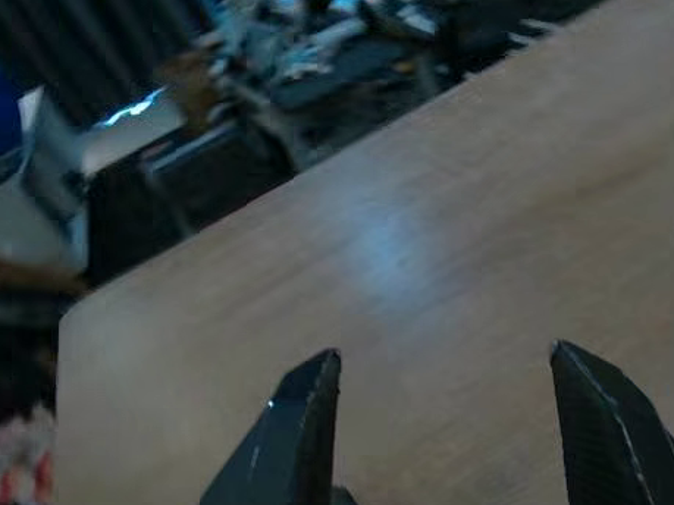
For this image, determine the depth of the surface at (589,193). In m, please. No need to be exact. 0.29m
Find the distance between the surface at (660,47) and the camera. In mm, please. 387mm
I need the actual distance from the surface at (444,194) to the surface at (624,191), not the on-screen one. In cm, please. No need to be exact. 10cm
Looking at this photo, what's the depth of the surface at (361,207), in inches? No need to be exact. 15in
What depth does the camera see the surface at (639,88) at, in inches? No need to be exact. 14in
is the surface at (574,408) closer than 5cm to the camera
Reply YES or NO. NO
